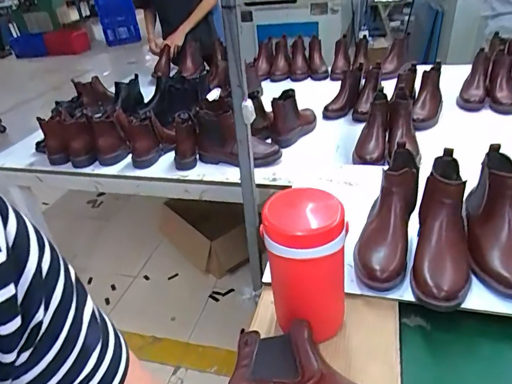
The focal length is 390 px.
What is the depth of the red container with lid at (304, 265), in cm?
61.8
